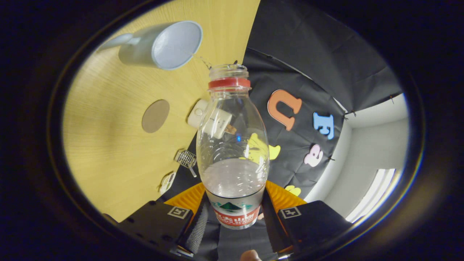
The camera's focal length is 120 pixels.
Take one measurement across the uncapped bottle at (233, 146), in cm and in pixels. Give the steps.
Physical size ≈ 5.8 cm
Opposite edges: (196, 146), (268, 146)
Size in pixels = 268 - 196 = 72 px
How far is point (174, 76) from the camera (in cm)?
23.8
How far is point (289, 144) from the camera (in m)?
0.933
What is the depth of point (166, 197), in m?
0.745
